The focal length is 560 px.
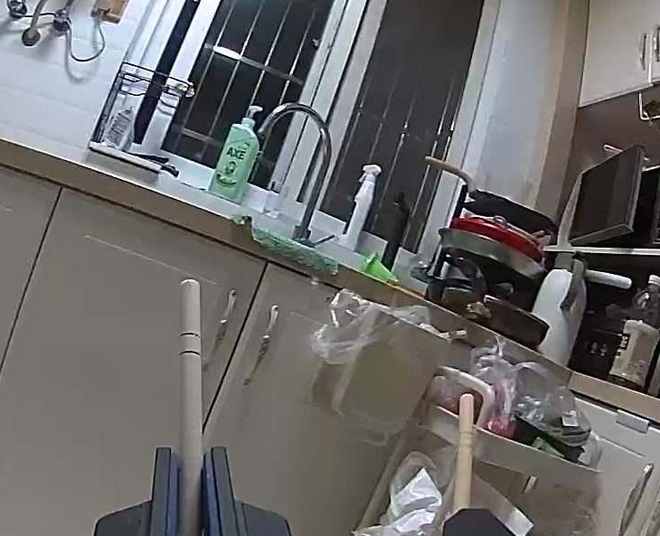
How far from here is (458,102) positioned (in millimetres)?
1833

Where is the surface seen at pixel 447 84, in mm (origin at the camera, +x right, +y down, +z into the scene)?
(428, -622, 1821)

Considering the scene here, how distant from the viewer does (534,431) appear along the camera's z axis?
0.869 meters

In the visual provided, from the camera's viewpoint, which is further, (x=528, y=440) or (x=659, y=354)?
(x=659, y=354)

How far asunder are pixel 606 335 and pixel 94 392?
45.97 inches

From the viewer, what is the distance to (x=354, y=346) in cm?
87.8

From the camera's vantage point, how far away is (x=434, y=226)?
173.3 cm

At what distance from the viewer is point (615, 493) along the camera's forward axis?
916 millimetres

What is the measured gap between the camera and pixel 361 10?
1722mm

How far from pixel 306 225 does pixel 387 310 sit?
1.866 feet

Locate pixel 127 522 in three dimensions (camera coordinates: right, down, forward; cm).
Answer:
(-3.8, 5.1, 9.7)

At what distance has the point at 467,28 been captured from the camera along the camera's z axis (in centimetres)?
185.8

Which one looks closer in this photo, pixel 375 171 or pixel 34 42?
pixel 34 42

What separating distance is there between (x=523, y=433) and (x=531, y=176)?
108.1cm

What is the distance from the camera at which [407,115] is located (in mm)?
1765

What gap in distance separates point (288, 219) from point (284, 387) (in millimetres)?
654

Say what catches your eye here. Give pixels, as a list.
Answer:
- pale wooden chopstick (191, 371)

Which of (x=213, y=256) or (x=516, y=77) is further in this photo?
(x=516, y=77)
